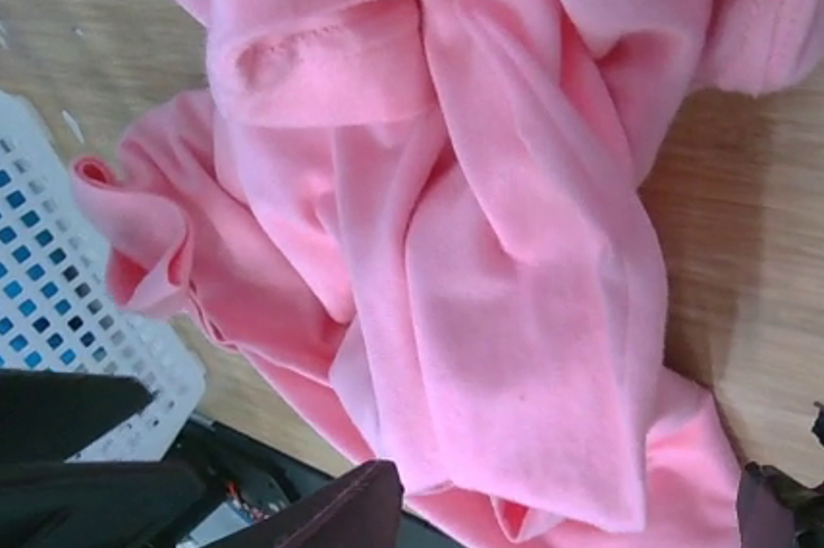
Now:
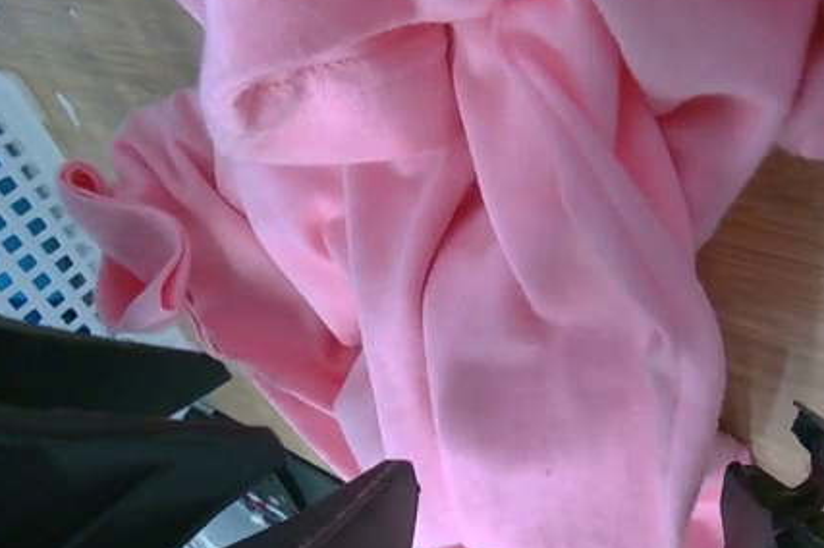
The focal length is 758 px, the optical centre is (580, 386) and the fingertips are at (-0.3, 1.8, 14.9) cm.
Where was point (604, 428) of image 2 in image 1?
[570, 353]
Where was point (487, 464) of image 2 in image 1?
[468, 393]
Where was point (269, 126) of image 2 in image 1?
[266, 87]
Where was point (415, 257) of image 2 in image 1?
[398, 211]
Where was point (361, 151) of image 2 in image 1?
[347, 113]
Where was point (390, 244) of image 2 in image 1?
[375, 199]
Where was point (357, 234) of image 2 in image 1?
[346, 196]
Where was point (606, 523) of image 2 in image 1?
[577, 445]
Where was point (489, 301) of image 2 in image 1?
[463, 243]
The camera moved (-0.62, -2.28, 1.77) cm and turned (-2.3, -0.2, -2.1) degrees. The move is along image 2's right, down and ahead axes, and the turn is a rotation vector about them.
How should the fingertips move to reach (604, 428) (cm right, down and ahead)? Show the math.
Same point in image 1: (570, 353)
Lens distortion: small
With the camera's turn undone = (570, 353) rotated by (2.3, 0.2, 2.1) degrees = (574, 322)
Shift in y = 322 − 428 = -106 px
Pixels from centre = 322 − 386 = -64 px
Depth = (focal length × move down − pixels from centre × move ahead) ÷ shift = (758 × (-2.28) − (-64) × 1.77) ÷ (-106) = (-1728.24 − (-113.28)) ÷ (-106) = -1614.96 ÷ (-106) = 15.2 cm
Right of the camera = (x − centre x) × depth ÷ focal length = (604 − 580) × 15.2 ÷ 758 = 0.5 cm
Down from the camera = (y − centre y) × depth ÷ focal length = (428 − 386) × 15.2 ÷ 758 = 0.8 cm
From the fingertips = (right, down, depth) − fingertips = (0.5, 0.8, 15.2) − (-0.3, 1.8, 14.9) = (0.8, -1.0, 0.3) cm
Would closing now pinch that exact spot? maybe
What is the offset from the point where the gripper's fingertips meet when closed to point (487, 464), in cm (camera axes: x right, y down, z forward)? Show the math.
Same point in image 1: (468, 393)
Lens distortion: small
With the camera's turn undone = (468, 393) rotated by (2.3, 0.2, 2.1) degrees = (471, 359)
Shift in y = 359 − 464 = -105 px
Pixels from centre = 359 − 386 = -27 px
Depth = (focal length × move down − pixels from centre × move ahead) ÷ shift = (758 × (-2.28) − (-27) × 1.77) ÷ (-105) = (-1728.24 − (-47.79)) ÷ (-105) = -1680.45 ÷ (-105) = 16.0 cm
Right of the camera = (x − centre x) × depth ÷ focal length = (487 − 580) × 16.0 ÷ 758 = -2.0 cm
Down from the camera = (y − centre y) × depth ÷ focal length = (464 − 386) × 16.0 ÷ 758 = 1.6 cm
From the fingertips = (right, down, depth) − fingertips = (-2.0, 1.6, 16.0) − (-0.3, 1.8, 14.9) = (-1.7, -0.2, 1.1) cm
Would closing now pinch that exact spot? maybe
